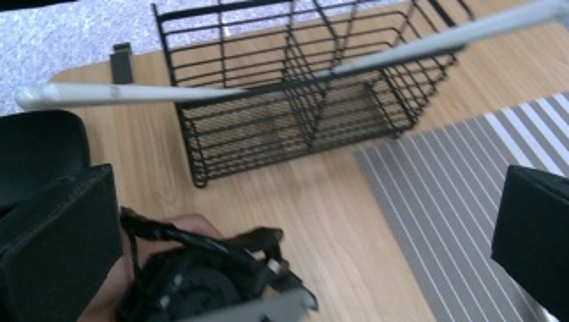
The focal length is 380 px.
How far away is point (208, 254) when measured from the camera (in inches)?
8.32

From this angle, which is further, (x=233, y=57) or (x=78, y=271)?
(x=233, y=57)

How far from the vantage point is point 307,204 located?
33.4 cm

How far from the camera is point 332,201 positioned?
337mm

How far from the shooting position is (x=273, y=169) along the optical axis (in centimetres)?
34.9

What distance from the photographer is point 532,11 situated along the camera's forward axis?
0.222 m

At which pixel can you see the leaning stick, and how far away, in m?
[404,53], 0.276 m

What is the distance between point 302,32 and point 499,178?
256 millimetres

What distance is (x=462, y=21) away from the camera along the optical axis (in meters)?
0.469

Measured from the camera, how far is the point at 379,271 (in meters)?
0.310

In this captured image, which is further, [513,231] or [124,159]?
[124,159]

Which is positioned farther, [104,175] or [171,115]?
[171,115]

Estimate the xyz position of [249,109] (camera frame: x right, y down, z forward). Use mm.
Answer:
(-35, -51, 378)

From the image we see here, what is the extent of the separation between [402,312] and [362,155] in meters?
0.139

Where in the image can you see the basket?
[307,74]

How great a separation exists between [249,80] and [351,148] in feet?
0.422

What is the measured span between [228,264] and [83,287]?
15.5cm

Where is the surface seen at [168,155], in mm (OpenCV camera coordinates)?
(-107, -5, 347)

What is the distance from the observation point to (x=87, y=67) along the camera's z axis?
39.2cm
